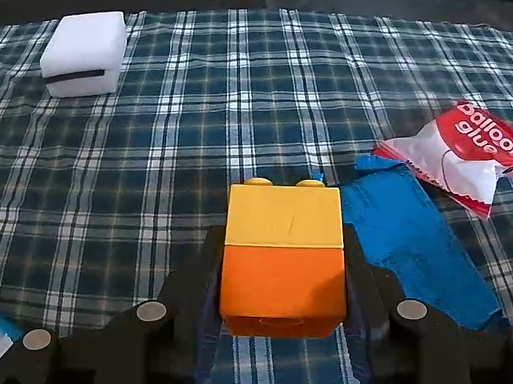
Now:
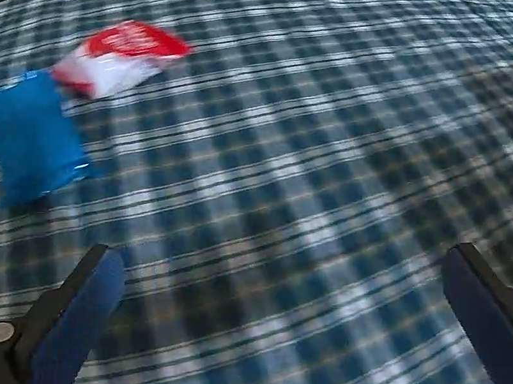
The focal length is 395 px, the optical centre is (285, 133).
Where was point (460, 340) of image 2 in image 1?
out of view
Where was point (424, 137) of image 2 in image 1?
out of view
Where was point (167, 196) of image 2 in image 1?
out of view
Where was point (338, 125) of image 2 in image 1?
out of view
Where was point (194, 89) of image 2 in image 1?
out of view
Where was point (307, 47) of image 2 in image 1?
out of view
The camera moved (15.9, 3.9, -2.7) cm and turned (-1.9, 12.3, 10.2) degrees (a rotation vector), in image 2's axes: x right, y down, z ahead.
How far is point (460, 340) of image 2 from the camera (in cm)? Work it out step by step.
Match in image 1: out of view, so can't triangulate
Depth by eye ≈ 14.7 cm
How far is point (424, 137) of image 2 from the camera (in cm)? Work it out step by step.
Match in image 1: out of view, so can't triangulate
Depth by eye ≈ 23.3 cm
